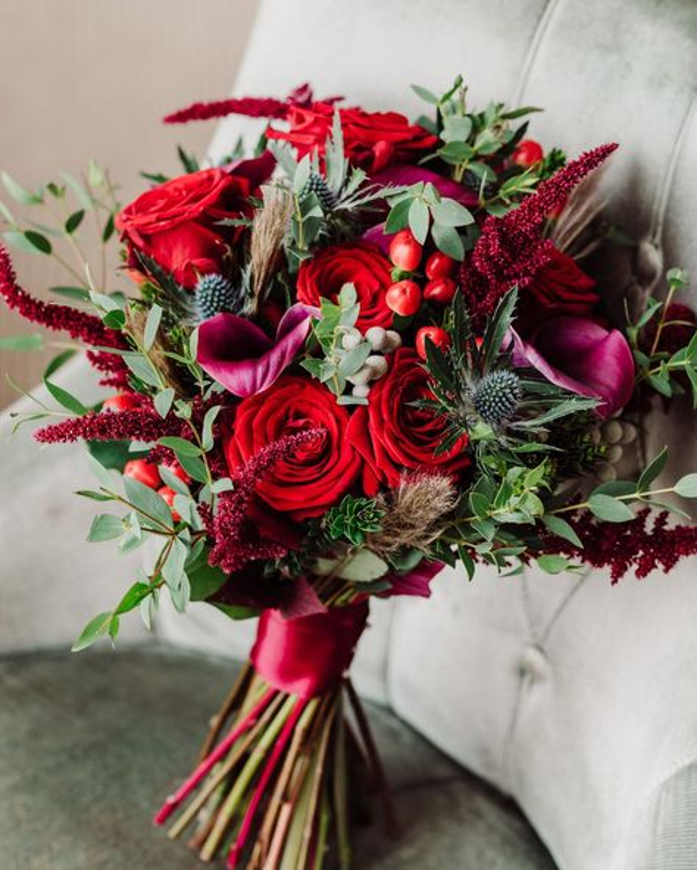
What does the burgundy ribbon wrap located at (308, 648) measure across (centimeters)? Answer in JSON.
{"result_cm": 5.0}

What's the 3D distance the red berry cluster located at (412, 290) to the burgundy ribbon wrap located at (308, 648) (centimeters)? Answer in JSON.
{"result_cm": 21.7}

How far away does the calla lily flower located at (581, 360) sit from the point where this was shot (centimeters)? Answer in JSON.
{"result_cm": 65.6}

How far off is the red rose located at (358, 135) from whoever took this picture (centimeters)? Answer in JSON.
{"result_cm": 67.0}

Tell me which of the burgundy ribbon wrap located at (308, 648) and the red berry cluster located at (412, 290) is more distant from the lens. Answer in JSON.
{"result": "burgundy ribbon wrap"}

